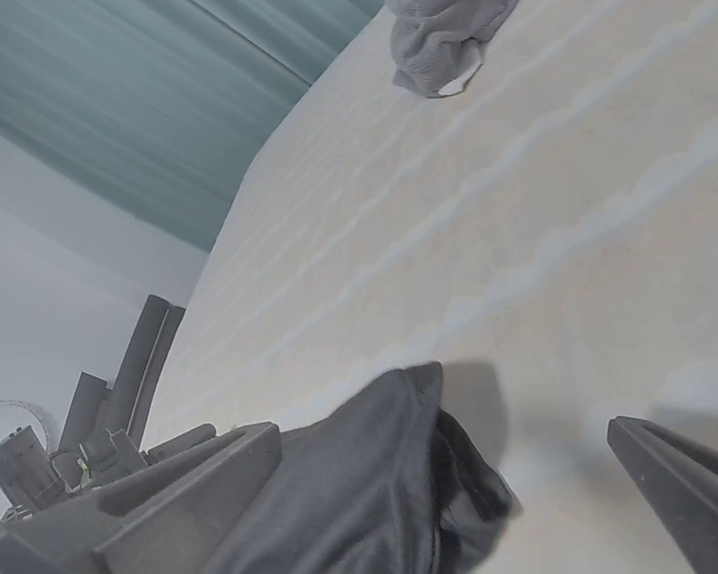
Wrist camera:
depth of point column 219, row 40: 1.386 m.
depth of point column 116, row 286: 2.353 m.
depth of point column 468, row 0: 0.262 m.
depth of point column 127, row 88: 1.616 m.
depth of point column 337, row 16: 1.259 m.
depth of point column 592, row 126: 0.143 m.
